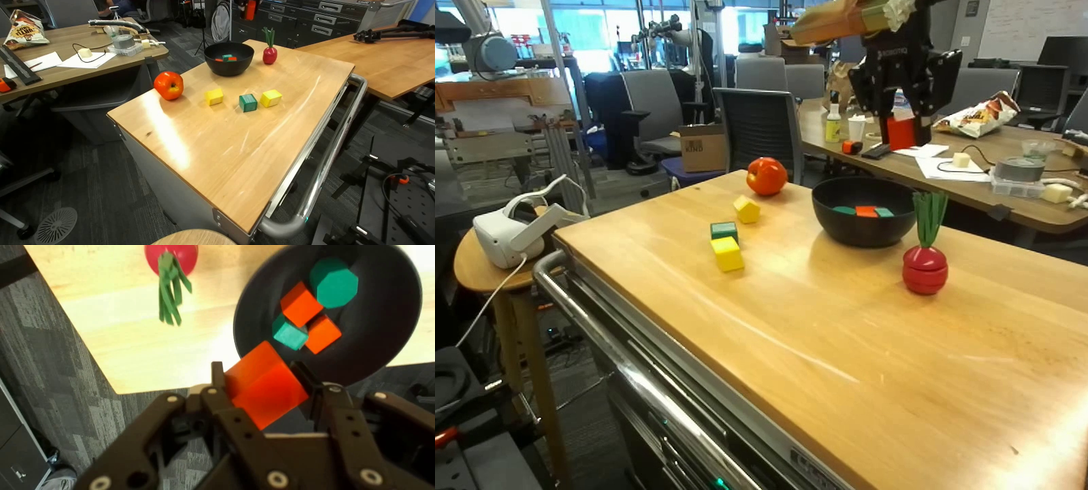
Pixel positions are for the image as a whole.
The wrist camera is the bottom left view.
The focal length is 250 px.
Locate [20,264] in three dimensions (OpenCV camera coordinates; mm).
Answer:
(-565, -298, 712)

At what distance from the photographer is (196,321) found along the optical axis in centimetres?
32.4

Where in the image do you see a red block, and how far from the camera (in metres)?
(271,396), 0.141 metres

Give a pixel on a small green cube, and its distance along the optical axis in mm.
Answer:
(290, 334), 282 mm

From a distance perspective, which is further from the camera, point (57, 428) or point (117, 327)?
point (57, 428)

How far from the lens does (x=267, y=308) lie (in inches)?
11.64

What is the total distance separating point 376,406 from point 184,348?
0.888 ft

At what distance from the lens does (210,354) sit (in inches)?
13.93

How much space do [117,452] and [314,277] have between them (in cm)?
24.7

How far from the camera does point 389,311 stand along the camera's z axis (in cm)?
25.2

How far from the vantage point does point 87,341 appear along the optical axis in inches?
14.20

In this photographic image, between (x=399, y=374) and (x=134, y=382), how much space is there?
1.526 m

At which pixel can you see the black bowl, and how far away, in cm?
(381, 323), 26.3 cm

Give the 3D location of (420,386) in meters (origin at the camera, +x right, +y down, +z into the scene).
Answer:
(1.160, 0.102, 1.435)

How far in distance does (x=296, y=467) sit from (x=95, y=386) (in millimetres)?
1835

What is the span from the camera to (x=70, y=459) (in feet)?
7.673

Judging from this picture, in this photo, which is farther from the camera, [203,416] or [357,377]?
[357,377]

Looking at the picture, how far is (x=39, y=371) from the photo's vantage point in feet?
5.431

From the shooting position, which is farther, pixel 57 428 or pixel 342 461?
pixel 57 428

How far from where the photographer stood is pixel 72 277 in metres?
0.304
